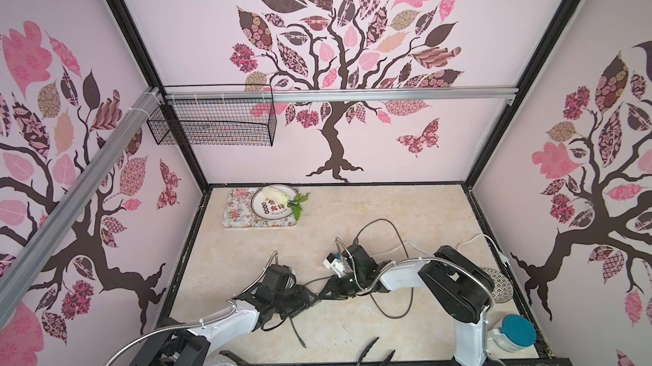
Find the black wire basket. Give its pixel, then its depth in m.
(213, 111), 0.949 m
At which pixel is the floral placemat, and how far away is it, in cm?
(238, 212), 113.3 cm
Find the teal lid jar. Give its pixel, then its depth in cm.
(515, 333), 77.0 cm
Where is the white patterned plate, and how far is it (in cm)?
(271, 202), 116.2 cm
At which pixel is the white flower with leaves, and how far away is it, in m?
(278, 193), 1.126 m
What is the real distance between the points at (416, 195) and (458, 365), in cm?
69.5
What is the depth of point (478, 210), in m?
1.211
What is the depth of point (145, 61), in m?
0.830
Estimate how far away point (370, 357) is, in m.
0.796
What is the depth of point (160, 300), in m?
0.946
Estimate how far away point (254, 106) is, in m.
0.945
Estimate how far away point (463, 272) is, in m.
0.493
